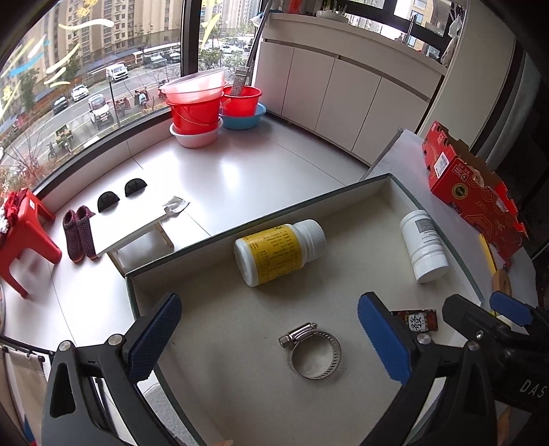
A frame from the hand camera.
(1) How far from the surface at (350,105) is the hose clamp near (314,350) (centimeters)? Digits only.
Solution: 127.2
(2) Which is further into the scene, the hose clamp near (314,350) or the surface at (406,147)?
Solution: surface at (406,147)
(3) What's the distance from my viewpoint to the surface at (386,265) (centimeters)? Digits only.
Solution: 18.3
(4) How far away from the viewer does the surface at (181,333) sit (centimeters)? Digits only.
Solution: 12.6
(5) What's the depth of the surface at (212,218) in this frame (centimeters)? Digits only.
Solution: 86.2
(6) Is it more than 200 cm from the camera to the surface at (340,112)? (yes/no)
Solution: no
